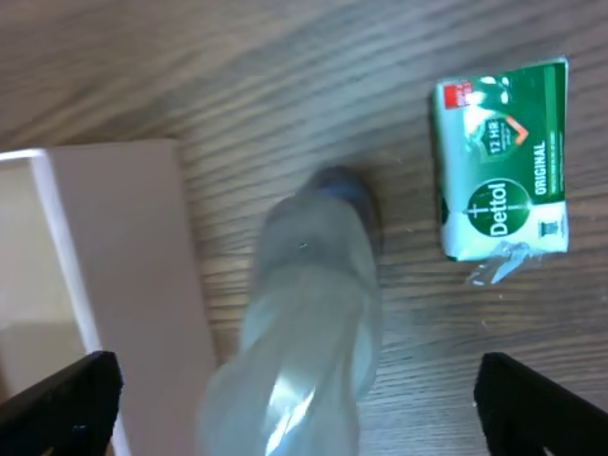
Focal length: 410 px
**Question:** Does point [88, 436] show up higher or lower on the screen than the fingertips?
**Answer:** lower

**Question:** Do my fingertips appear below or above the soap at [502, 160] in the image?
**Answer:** below

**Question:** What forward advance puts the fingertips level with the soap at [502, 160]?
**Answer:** ~11.3 cm

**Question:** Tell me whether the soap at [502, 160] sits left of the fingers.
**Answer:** nope

